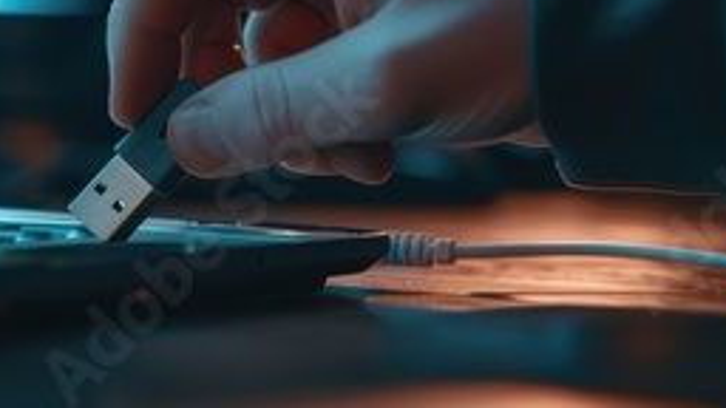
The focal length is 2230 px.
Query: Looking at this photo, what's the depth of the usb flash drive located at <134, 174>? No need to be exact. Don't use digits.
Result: Fifty-three centimetres.
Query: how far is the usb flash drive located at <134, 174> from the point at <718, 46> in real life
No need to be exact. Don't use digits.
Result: Fourteen centimetres.
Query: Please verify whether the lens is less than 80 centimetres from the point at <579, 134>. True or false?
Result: True.
